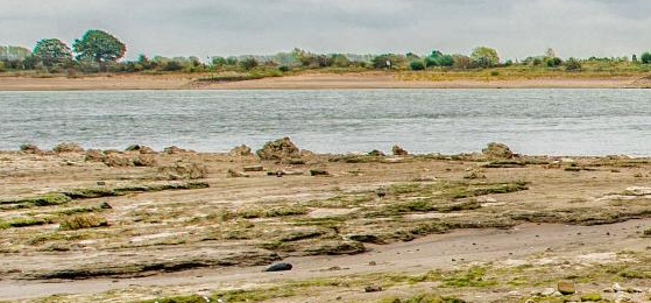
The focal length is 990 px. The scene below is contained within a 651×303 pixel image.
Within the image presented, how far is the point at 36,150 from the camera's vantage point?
93.1 ft

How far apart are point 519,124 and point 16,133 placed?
2136cm

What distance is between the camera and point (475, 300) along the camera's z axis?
26.1ft

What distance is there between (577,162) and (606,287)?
516 inches

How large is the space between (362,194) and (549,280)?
270 inches

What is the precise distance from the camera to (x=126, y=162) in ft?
74.9

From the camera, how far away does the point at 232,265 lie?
10.5 metres

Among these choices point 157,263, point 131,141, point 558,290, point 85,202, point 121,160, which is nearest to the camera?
point 558,290

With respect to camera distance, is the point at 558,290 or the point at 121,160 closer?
the point at 558,290

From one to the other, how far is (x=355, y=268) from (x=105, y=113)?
56438 mm

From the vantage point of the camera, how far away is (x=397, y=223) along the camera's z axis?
12.4 metres

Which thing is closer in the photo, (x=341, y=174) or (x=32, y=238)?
(x=32, y=238)

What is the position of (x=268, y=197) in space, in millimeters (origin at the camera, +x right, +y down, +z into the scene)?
(-856, 701, 15220)

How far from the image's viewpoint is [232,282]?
30.3ft

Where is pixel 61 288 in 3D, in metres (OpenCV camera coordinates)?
(-2.50, 1.31, 9.72)

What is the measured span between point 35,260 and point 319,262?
3.06m

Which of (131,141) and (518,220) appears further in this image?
(131,141)

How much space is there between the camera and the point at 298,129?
4141 cm

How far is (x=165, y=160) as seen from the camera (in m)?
24.1

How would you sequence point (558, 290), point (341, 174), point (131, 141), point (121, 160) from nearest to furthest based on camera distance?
point (558, 290), point (341, 174), point (121, 160), point (131, 141)

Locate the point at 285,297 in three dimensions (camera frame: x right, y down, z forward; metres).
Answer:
(-0.33, 1.25, 8.50)

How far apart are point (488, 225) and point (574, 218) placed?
1.15m

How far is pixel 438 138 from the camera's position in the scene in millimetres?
33953
